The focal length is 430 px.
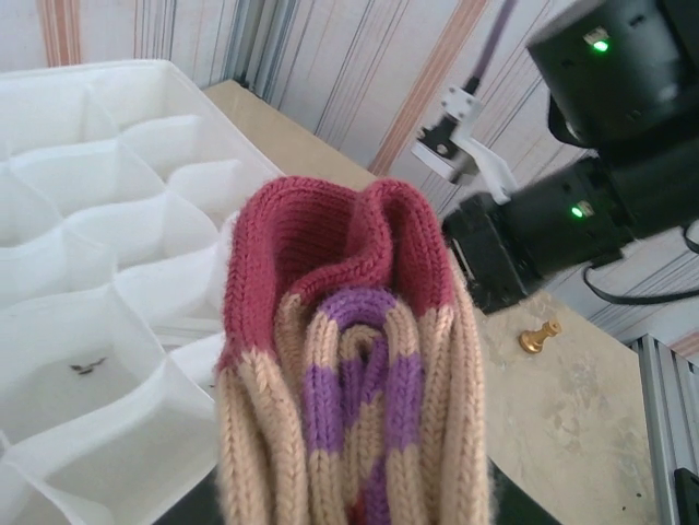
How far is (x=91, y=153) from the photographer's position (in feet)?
1.045

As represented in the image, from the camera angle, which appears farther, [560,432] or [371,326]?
[560,432]

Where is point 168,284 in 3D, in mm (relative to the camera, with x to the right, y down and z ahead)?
(-123, 18, 297)

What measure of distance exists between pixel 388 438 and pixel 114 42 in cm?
51.4

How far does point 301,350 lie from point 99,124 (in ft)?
1.278

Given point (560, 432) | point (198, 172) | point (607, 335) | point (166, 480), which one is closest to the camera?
point (166, 480)

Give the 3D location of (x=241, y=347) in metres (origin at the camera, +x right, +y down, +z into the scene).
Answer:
(-0.015, 0.013, 0.064)

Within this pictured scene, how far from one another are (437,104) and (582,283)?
34.0 centimetres

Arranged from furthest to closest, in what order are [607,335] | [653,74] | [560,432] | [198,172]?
[607,335] → [560,432] → [198,172] → [653,74]

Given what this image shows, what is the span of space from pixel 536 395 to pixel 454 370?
463 mm

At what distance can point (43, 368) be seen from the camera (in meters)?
0.275

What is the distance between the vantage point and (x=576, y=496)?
0.401 meters

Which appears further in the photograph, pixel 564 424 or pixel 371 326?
pixel 564 424

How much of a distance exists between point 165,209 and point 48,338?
113 mm

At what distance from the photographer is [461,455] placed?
0.058 metres

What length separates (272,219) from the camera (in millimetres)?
81

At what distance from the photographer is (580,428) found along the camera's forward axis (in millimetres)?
459

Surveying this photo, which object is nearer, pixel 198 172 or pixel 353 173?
pixel 198 172

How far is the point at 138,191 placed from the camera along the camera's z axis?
330mm

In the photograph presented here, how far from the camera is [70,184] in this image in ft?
1.025

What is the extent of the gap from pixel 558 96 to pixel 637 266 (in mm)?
490

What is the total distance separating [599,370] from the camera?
1.752 feet

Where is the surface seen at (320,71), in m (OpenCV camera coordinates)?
(-0.036, -0.279, 0.630)
